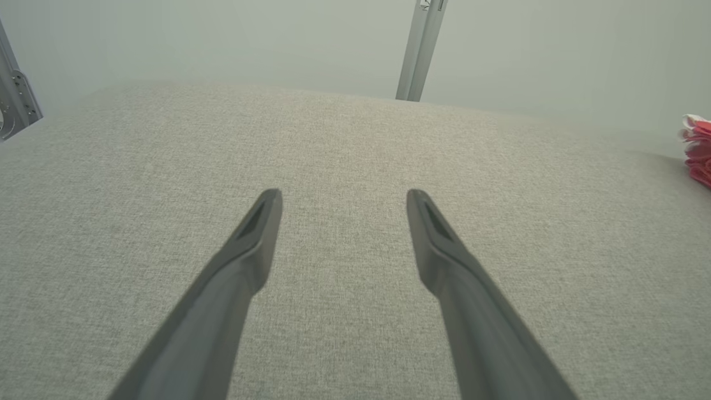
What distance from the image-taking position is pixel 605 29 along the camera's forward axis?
28.68 inches

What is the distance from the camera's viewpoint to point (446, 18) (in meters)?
0.702

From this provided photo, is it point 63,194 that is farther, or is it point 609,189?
point 609,189

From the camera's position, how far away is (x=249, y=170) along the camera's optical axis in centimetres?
27.6

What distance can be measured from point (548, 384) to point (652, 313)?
0.824 feet

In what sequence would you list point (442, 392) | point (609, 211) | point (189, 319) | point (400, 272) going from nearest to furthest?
point (189, 319), point (442, 392), point (400, 272), point (609, 211)

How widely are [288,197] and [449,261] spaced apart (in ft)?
0.640

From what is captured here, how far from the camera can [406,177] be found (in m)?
0.298

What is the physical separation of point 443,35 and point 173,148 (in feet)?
2.219

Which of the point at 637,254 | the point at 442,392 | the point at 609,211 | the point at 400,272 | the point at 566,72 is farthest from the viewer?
the point at 566,72

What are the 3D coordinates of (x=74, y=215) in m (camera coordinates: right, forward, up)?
(-0.210, 0.215, -0.012)

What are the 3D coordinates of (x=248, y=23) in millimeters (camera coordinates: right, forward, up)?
(-242, 671, 405)

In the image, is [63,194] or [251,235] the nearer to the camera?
[251,235]

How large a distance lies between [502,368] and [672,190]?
45.4 centimetres

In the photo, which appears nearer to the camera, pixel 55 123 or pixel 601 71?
pixel 55 123

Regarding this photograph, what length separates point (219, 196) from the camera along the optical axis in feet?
0.810

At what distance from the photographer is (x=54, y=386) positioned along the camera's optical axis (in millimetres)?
145

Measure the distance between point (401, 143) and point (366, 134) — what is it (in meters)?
0.041

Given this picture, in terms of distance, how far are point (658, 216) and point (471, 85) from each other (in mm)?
585

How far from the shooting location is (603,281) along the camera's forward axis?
240 mm

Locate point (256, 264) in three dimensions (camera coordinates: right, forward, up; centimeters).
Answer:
(-2.6, 8.1, -1.7)

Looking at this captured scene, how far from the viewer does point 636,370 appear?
0.653 ft

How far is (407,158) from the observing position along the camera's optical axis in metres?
0.326
